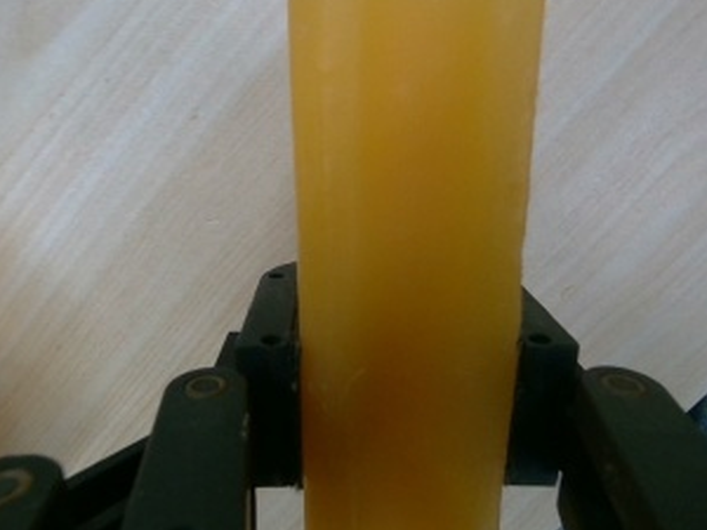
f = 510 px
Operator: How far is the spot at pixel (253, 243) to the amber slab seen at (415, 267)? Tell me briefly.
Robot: Around 10.5 centimeters, point to point.
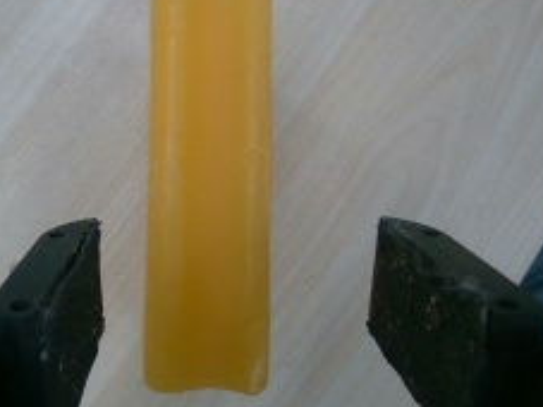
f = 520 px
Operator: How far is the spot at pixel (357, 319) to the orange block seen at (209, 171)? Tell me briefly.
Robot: Around 10.5 centimeters, point to point.
